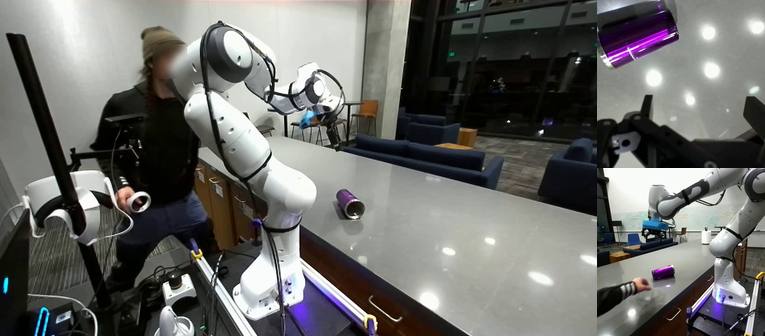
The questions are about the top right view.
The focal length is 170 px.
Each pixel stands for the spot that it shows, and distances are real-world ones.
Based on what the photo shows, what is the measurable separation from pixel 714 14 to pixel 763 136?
342 mm

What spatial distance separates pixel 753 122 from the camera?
15.2 centimetres

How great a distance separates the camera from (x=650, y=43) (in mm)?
340

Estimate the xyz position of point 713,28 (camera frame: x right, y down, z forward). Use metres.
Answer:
(0.080, -0.140, 0.435)

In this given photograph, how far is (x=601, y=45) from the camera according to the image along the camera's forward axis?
1.023 ft

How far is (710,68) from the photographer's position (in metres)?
0.527

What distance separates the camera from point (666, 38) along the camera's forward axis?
347 millimetres

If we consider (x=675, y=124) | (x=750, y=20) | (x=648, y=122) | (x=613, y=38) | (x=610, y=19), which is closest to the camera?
(x=648, y=122)

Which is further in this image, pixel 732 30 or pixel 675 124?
pixel 675 124

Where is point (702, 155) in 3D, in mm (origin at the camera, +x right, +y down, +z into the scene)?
(9, 31, 75)

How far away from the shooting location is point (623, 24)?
1.082 feet

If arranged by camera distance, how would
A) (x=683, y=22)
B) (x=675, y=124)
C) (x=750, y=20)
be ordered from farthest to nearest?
(x=675, y=124) → (x=750, y=20) → (x=683, y=22)

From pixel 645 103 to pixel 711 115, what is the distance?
0.607 meters

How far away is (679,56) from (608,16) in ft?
0.658

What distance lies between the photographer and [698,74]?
0.532 m

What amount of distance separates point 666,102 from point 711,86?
164 mm

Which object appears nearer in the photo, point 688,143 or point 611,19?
point 688,143

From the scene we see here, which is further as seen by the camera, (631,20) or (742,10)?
(742,10)

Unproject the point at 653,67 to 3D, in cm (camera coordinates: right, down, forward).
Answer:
(-7.5, -4.5, 47.1)

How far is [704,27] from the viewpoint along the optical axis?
0.427 metres

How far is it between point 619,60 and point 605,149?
0.275 meters

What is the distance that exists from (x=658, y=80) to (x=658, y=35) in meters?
0.193

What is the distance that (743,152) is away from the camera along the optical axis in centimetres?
9.0
